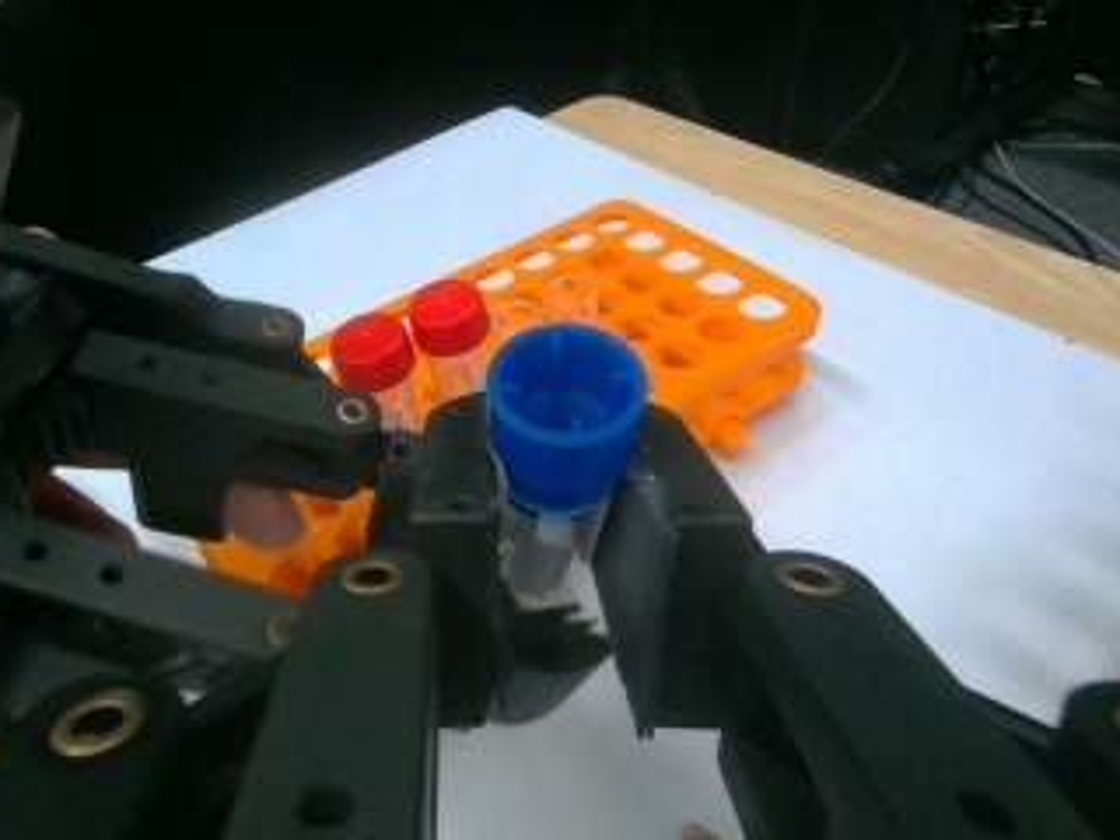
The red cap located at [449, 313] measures 1.9 centimeters across.
